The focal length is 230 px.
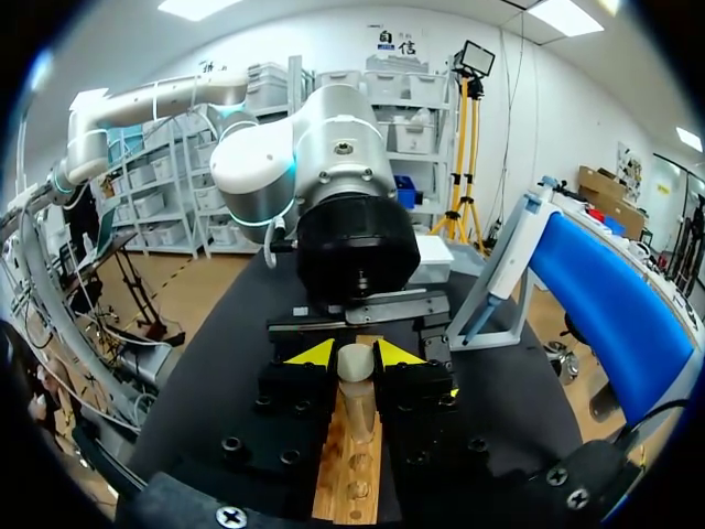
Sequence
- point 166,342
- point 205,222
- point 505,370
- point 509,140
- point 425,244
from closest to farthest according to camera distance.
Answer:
point 505,370 → point 425,244 → point 166,342 → point 509,140 → point 205,222

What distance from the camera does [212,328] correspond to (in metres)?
0.392

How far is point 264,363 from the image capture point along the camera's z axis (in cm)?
33.8

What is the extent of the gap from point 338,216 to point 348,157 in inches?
3.66

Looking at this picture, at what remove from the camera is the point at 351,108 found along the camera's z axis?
0.211 metres

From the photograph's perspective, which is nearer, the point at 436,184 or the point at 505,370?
the point at 505,370

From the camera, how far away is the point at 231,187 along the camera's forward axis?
217mm

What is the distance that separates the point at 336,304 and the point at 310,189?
9.6 cm

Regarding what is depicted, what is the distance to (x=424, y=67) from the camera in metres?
1.581

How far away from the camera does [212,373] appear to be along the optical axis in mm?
303

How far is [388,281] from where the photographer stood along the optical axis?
135mm

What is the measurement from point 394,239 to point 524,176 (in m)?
2.812

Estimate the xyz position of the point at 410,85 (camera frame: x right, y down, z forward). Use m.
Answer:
(0.388, -1.263, 1.329)

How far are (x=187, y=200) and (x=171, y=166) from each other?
0.518 metres

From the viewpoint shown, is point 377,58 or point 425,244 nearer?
point 425,244

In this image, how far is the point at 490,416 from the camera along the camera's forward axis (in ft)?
0.771

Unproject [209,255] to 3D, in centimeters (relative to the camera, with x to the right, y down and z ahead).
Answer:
(-160.8, -3.0, 217.1)
